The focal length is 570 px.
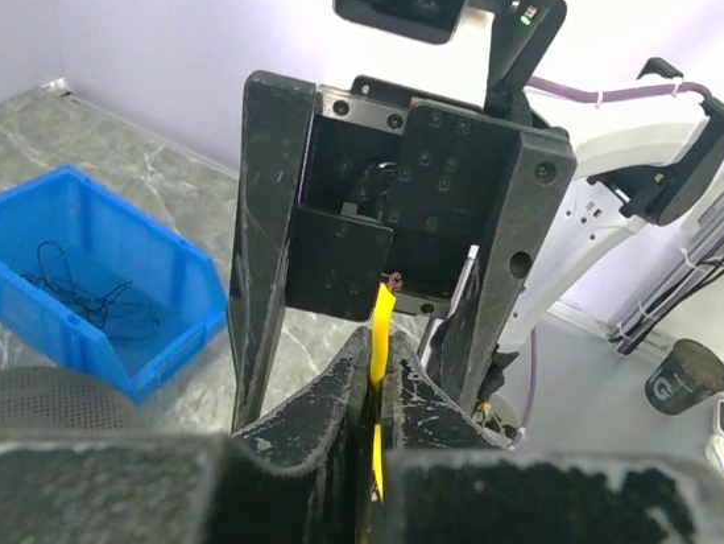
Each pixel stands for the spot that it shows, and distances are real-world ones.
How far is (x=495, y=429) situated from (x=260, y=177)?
588 mm

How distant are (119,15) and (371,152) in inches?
32.46

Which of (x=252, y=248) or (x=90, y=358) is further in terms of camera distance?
(x=90, y=358)

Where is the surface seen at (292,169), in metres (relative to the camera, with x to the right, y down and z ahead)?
(-0.022, -0.033, 0.189)

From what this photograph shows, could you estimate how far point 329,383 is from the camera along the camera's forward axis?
10.4 cm

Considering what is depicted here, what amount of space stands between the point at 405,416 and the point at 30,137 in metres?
0.91

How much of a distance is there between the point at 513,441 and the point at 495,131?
0.57 metres

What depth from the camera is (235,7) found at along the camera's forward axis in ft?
2.63

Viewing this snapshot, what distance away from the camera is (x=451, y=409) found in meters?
0.09

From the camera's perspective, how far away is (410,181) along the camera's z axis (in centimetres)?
20.9

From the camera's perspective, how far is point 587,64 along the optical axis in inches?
27.57

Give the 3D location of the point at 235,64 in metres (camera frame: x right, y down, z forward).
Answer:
(-0.184, -0.307, 0.855)

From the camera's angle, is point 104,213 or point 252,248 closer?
point 252,248

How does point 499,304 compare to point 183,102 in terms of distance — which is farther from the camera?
point 183,102

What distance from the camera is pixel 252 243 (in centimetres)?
18.8

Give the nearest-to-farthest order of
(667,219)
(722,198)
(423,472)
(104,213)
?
(423,472), (667,219), (104,213), (722,198)

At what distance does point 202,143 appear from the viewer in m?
0.96

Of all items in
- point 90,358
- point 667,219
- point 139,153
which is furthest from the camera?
point 139,153

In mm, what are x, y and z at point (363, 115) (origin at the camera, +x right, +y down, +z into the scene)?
(1, -56, 204)

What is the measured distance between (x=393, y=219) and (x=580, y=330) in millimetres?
758

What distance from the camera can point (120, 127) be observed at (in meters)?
0.91

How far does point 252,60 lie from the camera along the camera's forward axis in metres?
0.84

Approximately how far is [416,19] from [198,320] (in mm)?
503
